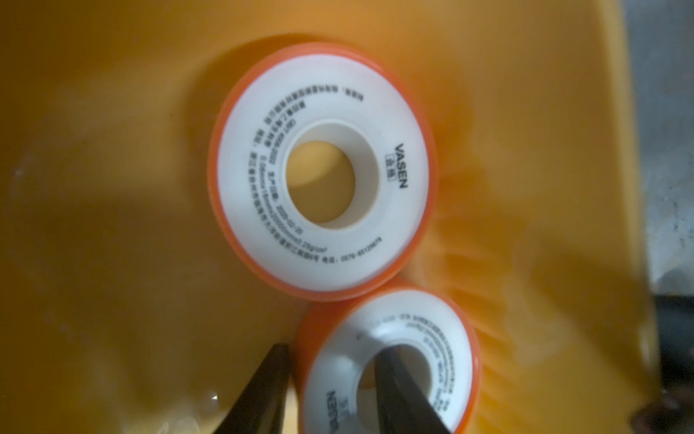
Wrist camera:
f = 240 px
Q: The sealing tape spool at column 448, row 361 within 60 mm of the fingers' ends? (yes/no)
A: yes
